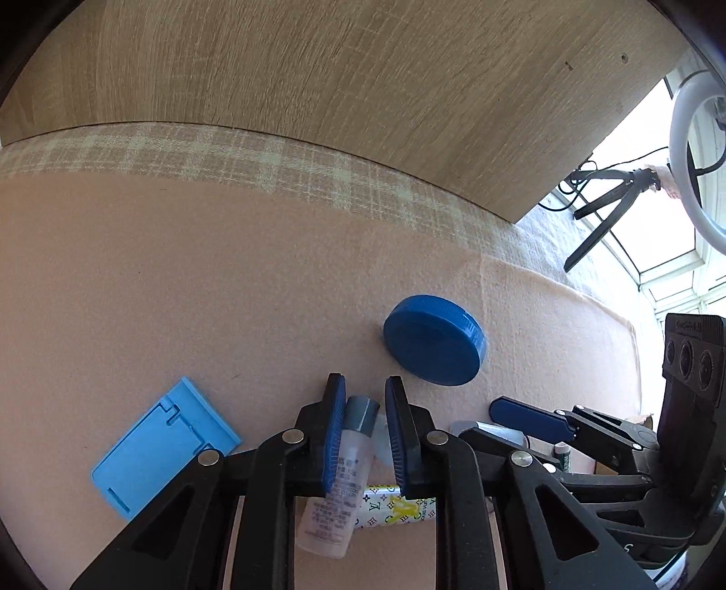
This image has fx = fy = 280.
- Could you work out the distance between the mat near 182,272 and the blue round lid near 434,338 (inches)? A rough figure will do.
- 5 inches
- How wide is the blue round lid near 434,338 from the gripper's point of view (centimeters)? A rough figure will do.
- 5 centimeters
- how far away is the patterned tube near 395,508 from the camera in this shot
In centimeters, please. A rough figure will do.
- 11 centimeters
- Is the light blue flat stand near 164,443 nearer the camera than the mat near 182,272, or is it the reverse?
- The light blue flat stand
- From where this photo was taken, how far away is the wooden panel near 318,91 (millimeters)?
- 128 millimeters
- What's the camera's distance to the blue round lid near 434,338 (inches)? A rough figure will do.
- 5 inches
